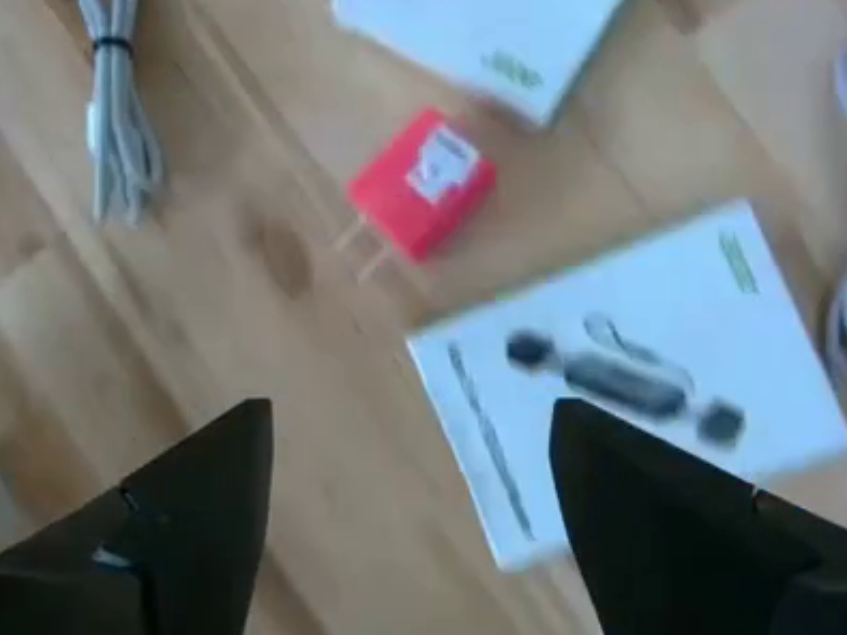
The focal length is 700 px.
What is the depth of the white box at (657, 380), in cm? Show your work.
True size ≈ 11.6 cm
Opposite edges: (460, 462), (801, 322)
Size in pixels = √((801 − 460)² + (462 − 322)²) = 369 px
Distance from the camera = focal length × true size / size in pixels = 700 × 11.6 / 369 = 22.0 cm
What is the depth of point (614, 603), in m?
0.086
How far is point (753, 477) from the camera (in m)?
0.218
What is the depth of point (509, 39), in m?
0.227
